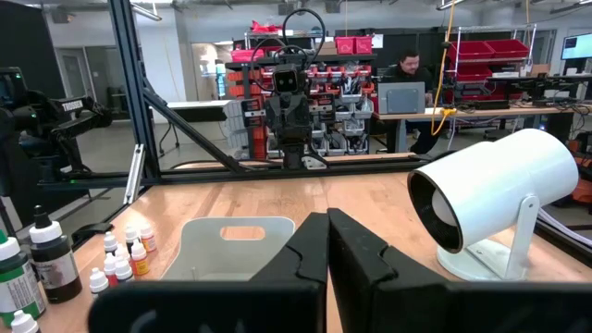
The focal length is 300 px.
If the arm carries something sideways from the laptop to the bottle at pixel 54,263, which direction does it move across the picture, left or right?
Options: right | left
left
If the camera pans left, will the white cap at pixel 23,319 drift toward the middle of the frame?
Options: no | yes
yes
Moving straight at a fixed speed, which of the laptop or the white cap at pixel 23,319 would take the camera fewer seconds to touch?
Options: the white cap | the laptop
the white cap
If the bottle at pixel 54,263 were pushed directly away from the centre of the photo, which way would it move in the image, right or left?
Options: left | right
left
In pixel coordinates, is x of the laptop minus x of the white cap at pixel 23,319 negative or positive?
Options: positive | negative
positive
